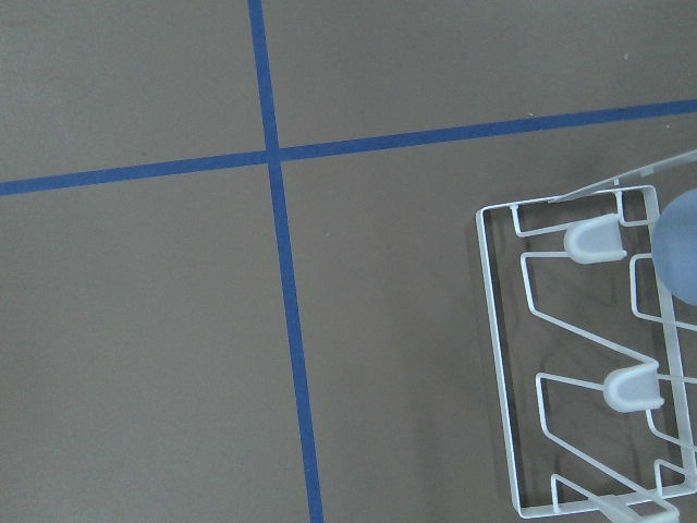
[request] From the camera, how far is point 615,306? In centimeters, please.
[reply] Point 615,306 sits about 38.3 cm away.
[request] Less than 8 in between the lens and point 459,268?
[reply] Nope
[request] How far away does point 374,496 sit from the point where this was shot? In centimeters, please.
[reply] Maybe 38.0 cm.
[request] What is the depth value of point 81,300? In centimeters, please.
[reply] Looks like 38.4 cm.
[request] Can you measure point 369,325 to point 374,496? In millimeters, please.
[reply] That's roughly 128 mm.
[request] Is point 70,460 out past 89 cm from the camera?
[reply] Nope
